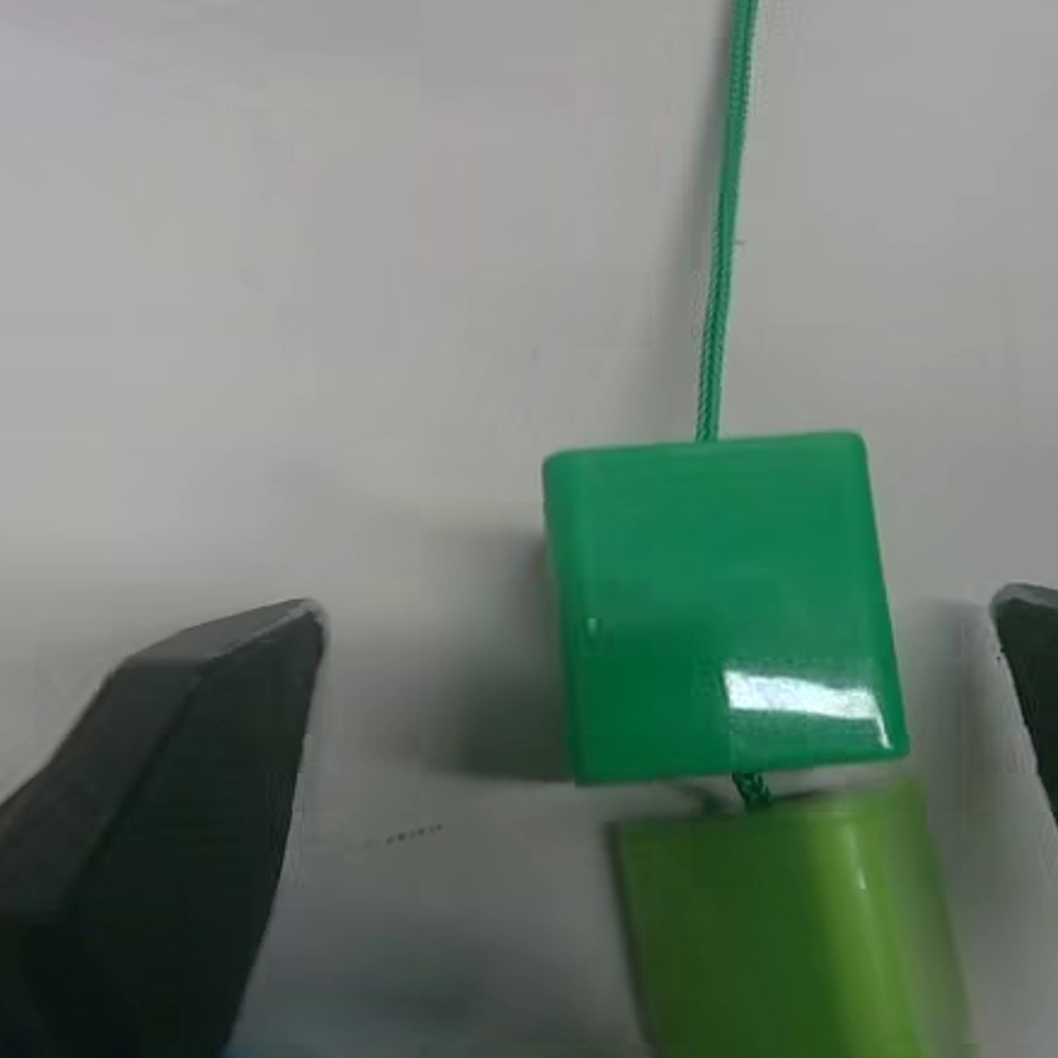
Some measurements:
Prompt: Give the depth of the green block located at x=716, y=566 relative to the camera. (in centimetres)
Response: 7.9 centimetres

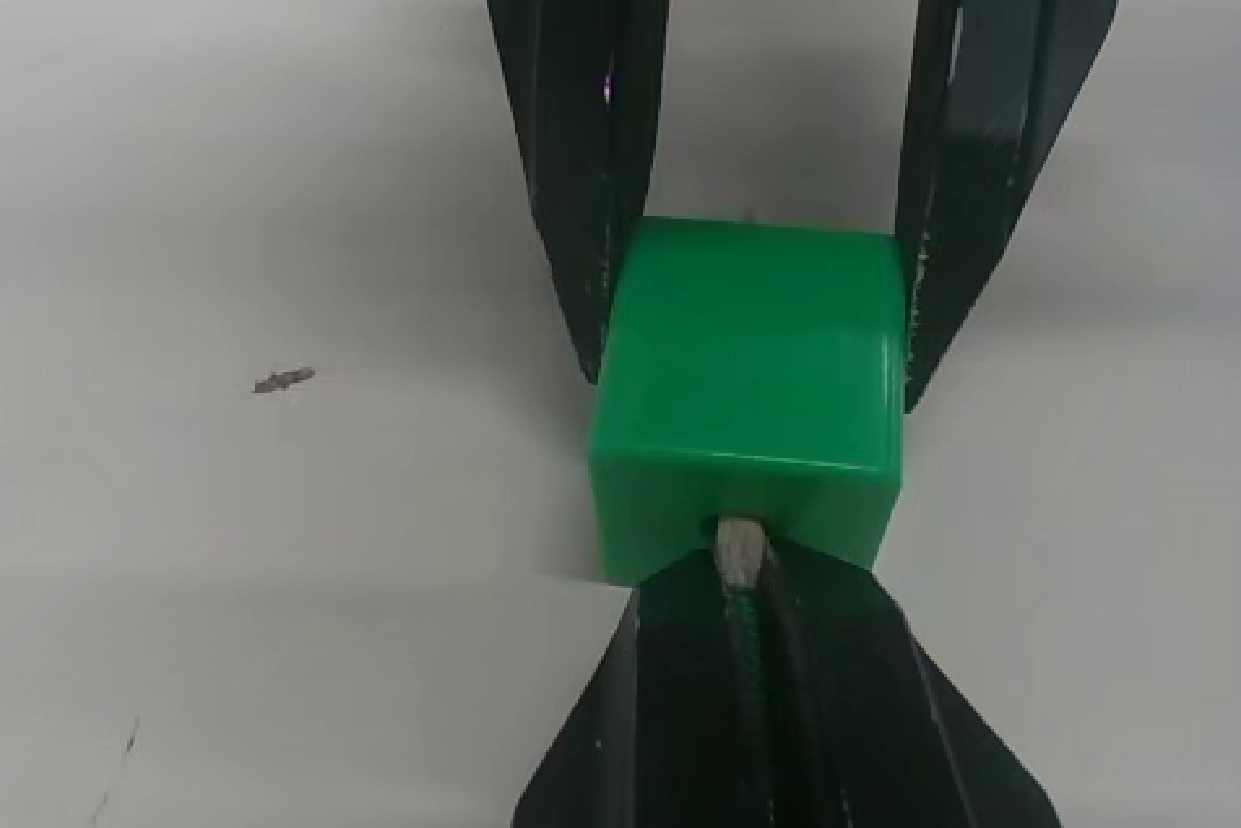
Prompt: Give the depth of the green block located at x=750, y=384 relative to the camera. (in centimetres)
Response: 9.6 centimetres

